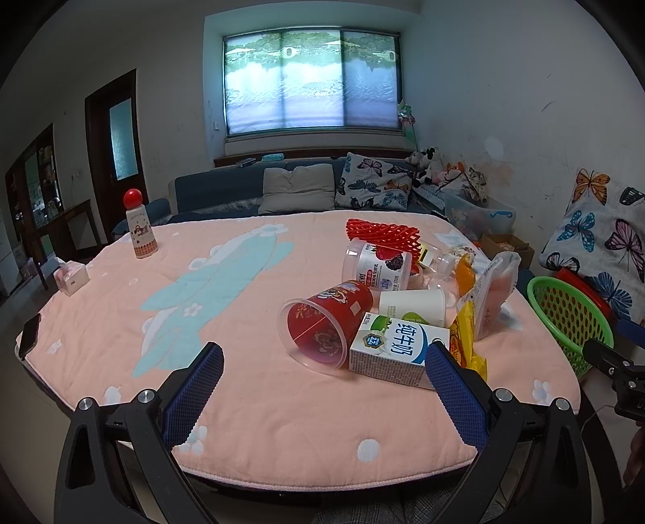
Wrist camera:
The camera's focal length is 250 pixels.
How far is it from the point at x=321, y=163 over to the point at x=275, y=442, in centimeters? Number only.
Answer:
210.9
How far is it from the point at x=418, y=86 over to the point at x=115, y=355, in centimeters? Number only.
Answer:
294.3
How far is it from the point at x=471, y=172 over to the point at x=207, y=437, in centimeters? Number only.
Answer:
187.6
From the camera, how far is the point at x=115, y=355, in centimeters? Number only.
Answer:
27.3
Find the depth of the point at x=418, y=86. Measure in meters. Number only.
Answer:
1.877
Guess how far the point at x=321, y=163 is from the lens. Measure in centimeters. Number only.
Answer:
198.8
